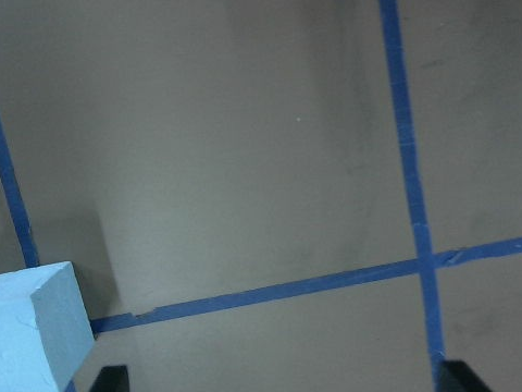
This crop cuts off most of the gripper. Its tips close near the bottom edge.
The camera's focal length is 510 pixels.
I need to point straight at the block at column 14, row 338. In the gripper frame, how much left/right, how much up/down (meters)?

You'd move 0.134 m to the left and 0.032 m down.

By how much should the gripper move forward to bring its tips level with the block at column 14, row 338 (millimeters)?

106 mm along the approach axis.

